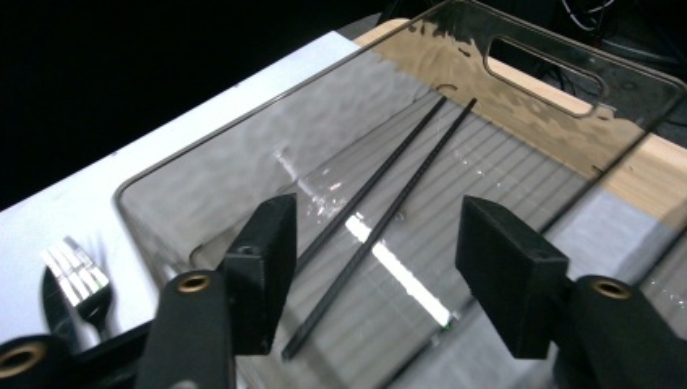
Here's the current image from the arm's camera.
Going straight from the fork near (76, 274) to the spot at pixel (65, 149) covers 181 mm.
Of the spot at pixel (290, 65) and the fork near (76, 274), the one with the larger depth is the spot at pixel (290, 65).
Between the spot at pixel (38, 46) and the spot at pixel (397, 256), the one more in the foreground is the spot at pixel (397, 256).
Looking through the camera, the spot at pixel (65, 149) is about 349 mm away.
Measured in 3D, the distance from the spot at pixel (38, 46) to the spot at pixel (20, 260) is 195 mm.
From the lens, the spot at pixel (102, 337) is about 208 mm away.
The straight-line distance between the spot at pixel (397, 256) and the spot at pixel (102, 337) is 184 mm.
Measured from the camera, the spot at pixel (20, 260) is 253 mm away.
